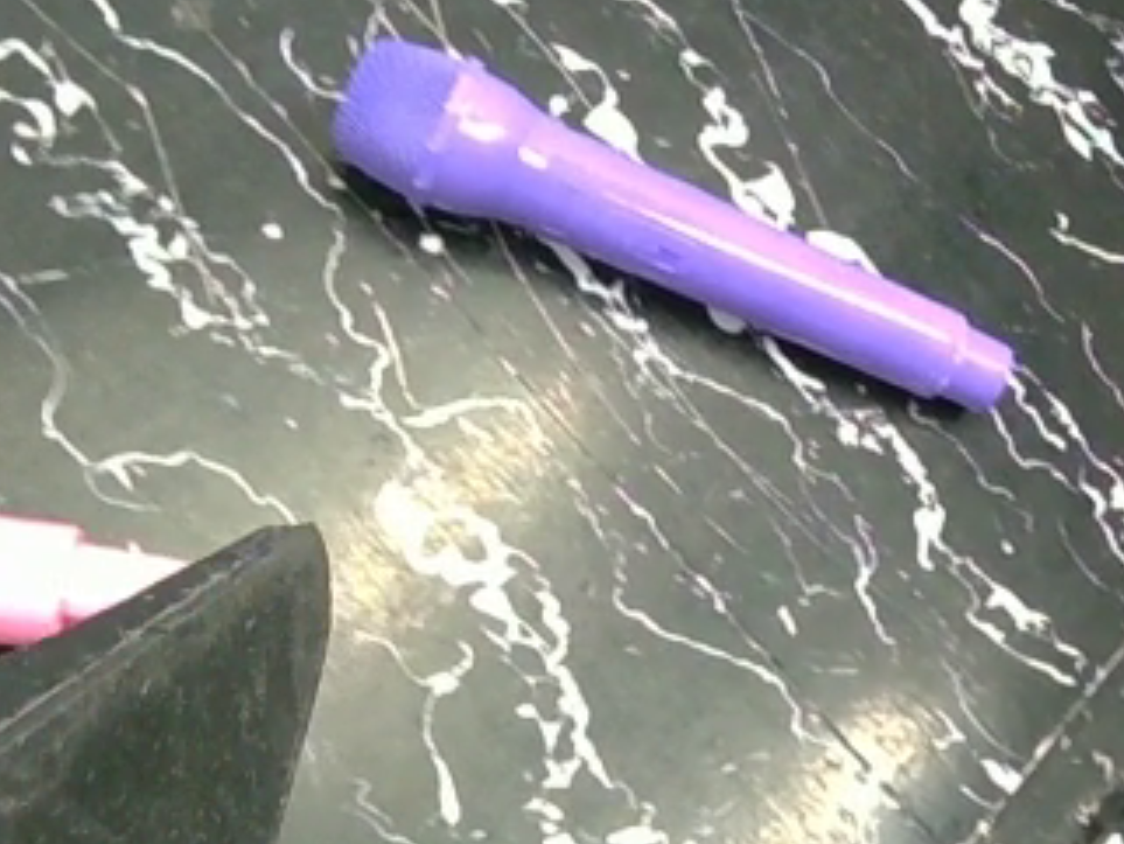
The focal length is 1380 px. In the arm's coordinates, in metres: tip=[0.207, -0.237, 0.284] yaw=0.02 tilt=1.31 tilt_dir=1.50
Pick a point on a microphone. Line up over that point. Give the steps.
Microphone: at (432, 124)
Going straight down, the gripper lands at: (415, 833)
Error right in the picture ≈ -0.022 m
Error up in the picture ≈ 0.195 m
Picture right, in the arm's axes = (cos(yaw), sin(yaw)) = (cos(0.02), sin(0.02)) = (1.000, 0.020)
Picture up, in the arm's axes = (-sin(yaw), cos(yaw)) = (-0.020, 1.000)
Move = error right × picture right + error up × picture up = -0.022 × (1.000, 0.020) + 0.195 × (-0.020, 1.000) = (-0.026, 0.195) m
Target = tip + move = (0.207, -0.237) + (-0.026, 0.195) = (0.181, -0.042) m
Distance to move = √((-0.026)² + 0.195²) = 0.197 m
Lined up already (within 0.02 m)? 0.197 ≥ 0.02, so no
